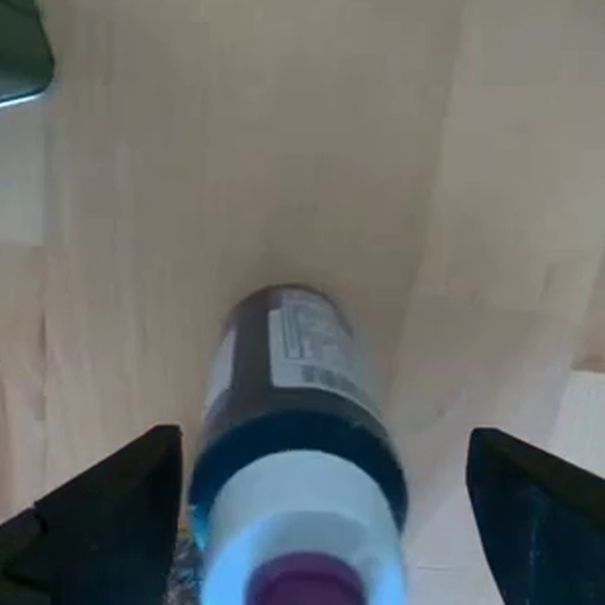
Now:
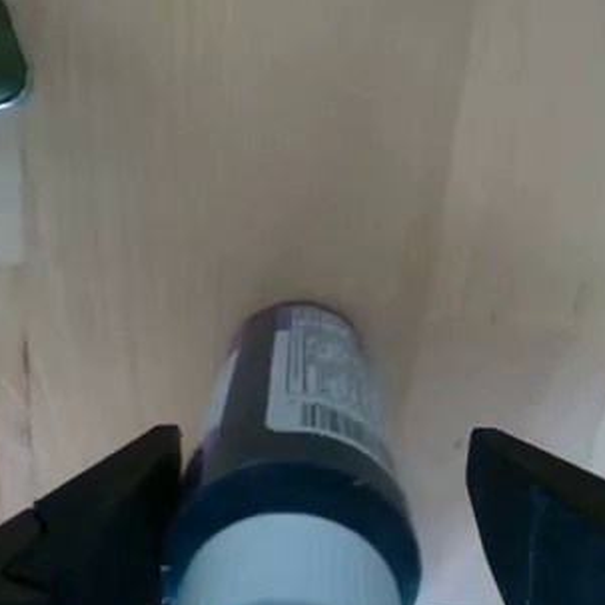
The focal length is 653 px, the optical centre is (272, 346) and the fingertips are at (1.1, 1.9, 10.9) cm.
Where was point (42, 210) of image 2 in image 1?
[63, 195]
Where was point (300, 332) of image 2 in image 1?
[291, 310]
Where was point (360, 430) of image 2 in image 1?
[352, 388]
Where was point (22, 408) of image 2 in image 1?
[37, 382]
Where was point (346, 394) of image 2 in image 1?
[337, 359]
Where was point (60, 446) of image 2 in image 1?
[73, 418]
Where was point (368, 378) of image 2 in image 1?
[354, 348]
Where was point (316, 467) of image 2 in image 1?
[318, 414]
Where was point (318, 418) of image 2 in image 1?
[316, 376]
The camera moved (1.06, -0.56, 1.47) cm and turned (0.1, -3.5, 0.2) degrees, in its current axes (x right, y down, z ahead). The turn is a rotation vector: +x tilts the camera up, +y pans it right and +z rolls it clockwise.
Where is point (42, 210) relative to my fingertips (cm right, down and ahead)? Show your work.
Match in image 1: (63, 195)
Lens distortion: small
Corrected for the turn = (63, 195) rotated by (-0.1, 3.5, -0.2) degrees = (106, 199)
Disparity in x = 106 - 42 = 64 px
Pixels from centre = 106 - 272 = -166 px
Depth = (focal length · move right - pixels from centre · move ahead) / disparity = (653 · 1.06 - (-166) · 1.47) / 64 = (692.18 - (-244.02)) / 64 = 936.2 / 64 = 14.6 cm
Right of the camera = (x - centre x) · depth / focal length = (42 - 272) · 14.6 / 653 = -5.1 cm
Down from the camera = (y - centre y) · depth / focal length = (210 - 346) · 14.6 / 653 = -3.0 cm
Offset = (right, down, depth) - fingertips = (-5.1, -3.0, 14.6) - (1.1, 1.9, 10.9) = (-6.2, -4.9, 3.7) cm
Is that point where the fingertips would close? no
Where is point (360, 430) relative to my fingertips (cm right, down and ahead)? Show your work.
Match in image 1: (352, 388)
Lens distortion: small
Corrected for the turn = (352, 388) rotated by (-0.1, 3.5, -0.2) degrees = (393, 389)
Disparity in y = 389 - 430 = -41 px
Pixels from centre = 389 - 346 = 43 px
Depth = (focal length · move down - pixels from centre · move ahead) / disparity = (653 · (-0.56) - 43 · 1.47) / (-41) = (-365.68 - 63.21) / (-41) = -428.89 / (-41) = 10.5 cm
Right of the camera = (x - centre x) · depth / focal length = (360 - 272) · 10.5 / 653 = 1.4 cm
Down from the camera = (y - centre y) · depth / focal length = (430 - 346) · 10.5 / 653 = 1.4 cm
Offset = (right, down, depth) - fingertips = (1.4, 1.4, 10.5) - (1.1, 1.9, 10.9) = (0.3, -0.5, -0.4) cm
Is that point where the fingertips would close? yes
